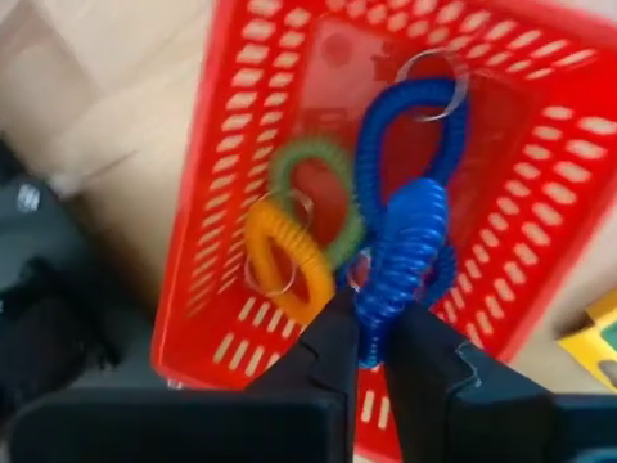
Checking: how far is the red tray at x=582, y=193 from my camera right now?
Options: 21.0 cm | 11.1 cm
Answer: 11.1 cm
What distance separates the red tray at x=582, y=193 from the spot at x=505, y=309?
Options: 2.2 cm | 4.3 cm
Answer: 4.3 cm
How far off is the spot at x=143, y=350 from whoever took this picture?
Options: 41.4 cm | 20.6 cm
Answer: 20.6 cm
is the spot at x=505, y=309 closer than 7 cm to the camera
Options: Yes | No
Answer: No
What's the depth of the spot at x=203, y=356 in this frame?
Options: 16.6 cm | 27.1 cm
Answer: 16.6 cm
